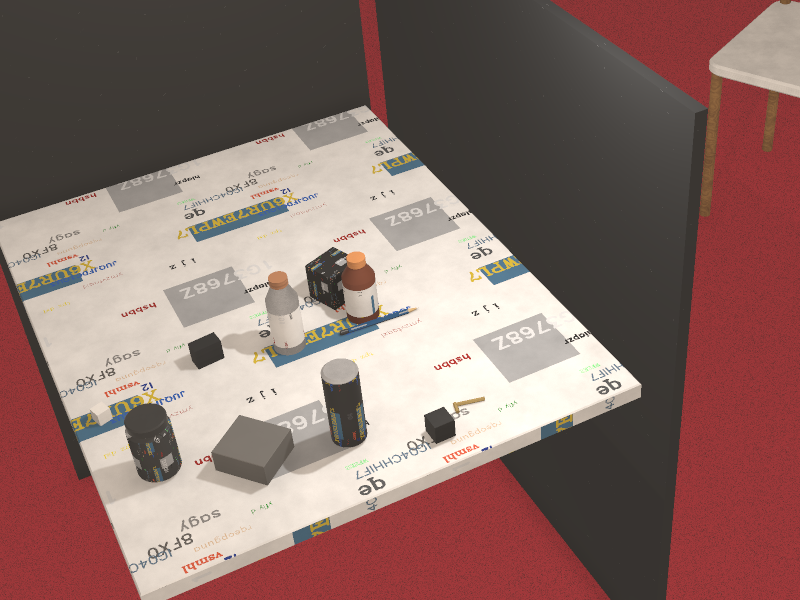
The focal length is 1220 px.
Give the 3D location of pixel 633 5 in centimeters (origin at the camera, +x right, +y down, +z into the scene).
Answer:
(82.6, -104.1, 432.1)

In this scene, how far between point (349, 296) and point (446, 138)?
0.516 meters

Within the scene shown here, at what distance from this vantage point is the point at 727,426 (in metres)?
2.702

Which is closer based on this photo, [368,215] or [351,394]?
[351,394]

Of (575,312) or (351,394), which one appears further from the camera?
(575,312)

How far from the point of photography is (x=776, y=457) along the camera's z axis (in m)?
2.620

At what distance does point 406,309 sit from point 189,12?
0.721 meters

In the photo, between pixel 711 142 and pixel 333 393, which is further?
pixel 711 142

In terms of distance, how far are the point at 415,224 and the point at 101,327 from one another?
1.889ft

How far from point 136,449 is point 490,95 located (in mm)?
855

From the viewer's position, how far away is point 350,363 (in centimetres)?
170.9

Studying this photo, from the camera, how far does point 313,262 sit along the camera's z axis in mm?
2012

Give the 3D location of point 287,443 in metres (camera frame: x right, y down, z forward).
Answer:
(-0.162, 0.206, 1.755)

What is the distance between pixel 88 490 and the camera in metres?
2.713

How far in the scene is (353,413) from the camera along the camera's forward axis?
1725 millimetres

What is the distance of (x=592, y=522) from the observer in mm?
2322

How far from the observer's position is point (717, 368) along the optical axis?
2.849 metres
